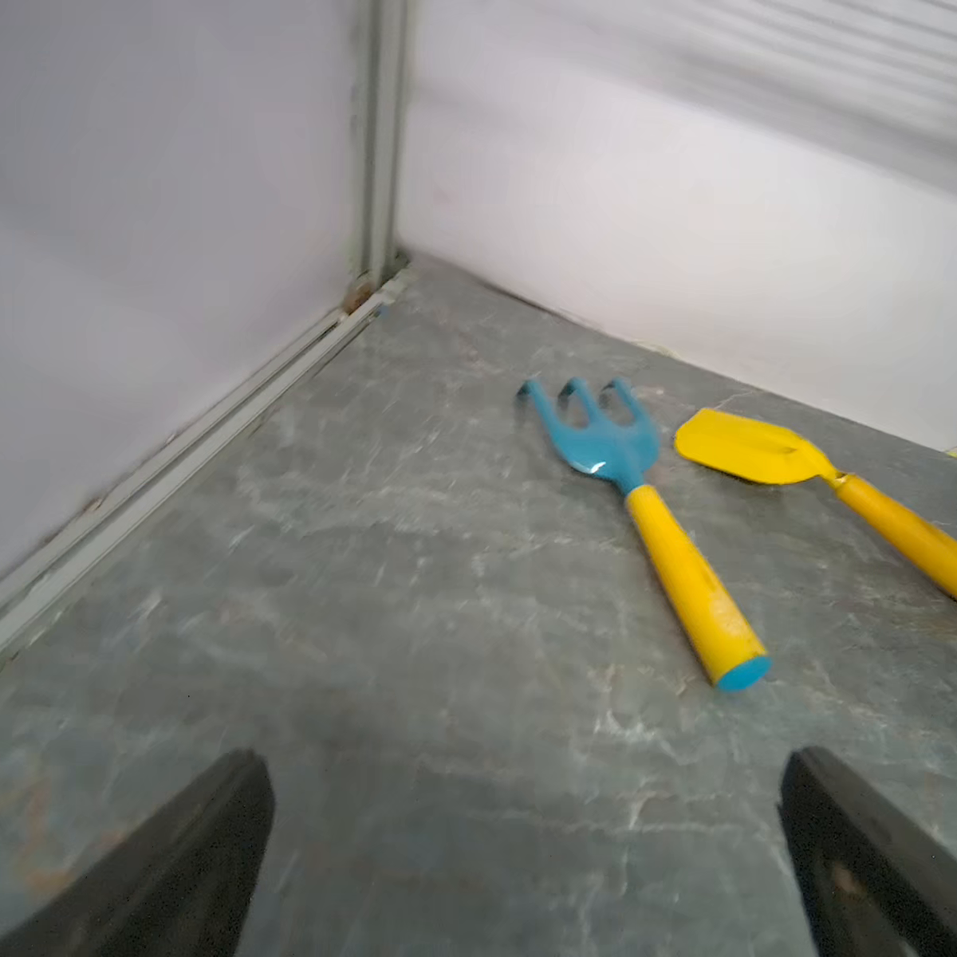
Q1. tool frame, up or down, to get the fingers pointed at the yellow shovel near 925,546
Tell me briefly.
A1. It's down.

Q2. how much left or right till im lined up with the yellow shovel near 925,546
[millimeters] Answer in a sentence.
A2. The side offset from the fingertips to the yellow shovel near 925,546 works out to 234mm to the right.

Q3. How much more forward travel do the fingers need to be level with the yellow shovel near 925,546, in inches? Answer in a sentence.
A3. The along-axis distance from the fingertips to the yellow shovel near 925,546 works out to 7.6in.

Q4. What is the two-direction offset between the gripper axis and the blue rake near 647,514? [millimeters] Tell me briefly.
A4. The gripper should go 69mm to the right and 58mm down.

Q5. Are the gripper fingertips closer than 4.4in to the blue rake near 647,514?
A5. no

